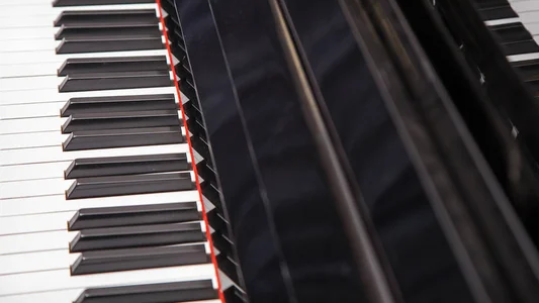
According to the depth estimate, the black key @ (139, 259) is 88cm from the camera.
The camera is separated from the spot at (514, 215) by 73cm.
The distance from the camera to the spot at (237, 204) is 80cm.
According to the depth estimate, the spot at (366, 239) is 74cm from the camera.
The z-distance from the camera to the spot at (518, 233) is 72cm.
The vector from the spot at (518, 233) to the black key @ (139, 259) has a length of 28cm.
